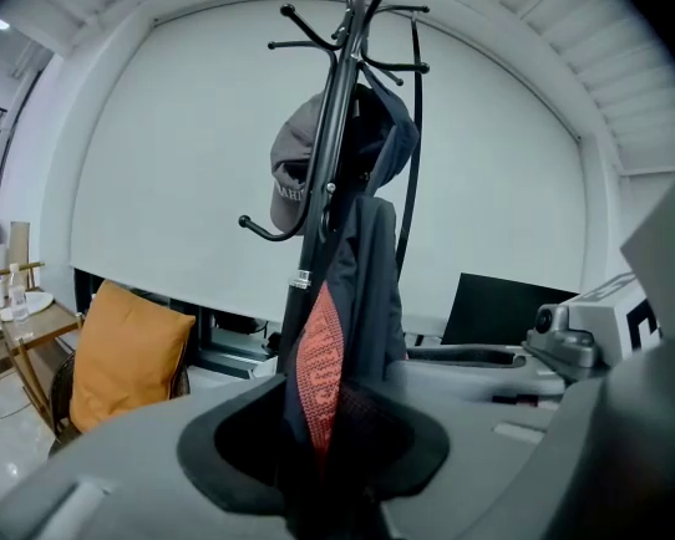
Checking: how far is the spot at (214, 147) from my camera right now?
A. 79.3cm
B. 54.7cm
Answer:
B
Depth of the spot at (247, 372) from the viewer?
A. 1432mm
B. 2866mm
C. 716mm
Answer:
C
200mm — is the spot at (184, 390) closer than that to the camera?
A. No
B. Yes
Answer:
A
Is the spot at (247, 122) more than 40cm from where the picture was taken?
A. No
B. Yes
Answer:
B
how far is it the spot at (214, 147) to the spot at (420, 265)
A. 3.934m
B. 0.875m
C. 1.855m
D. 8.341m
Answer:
B
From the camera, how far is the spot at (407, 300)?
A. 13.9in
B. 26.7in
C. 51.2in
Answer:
B
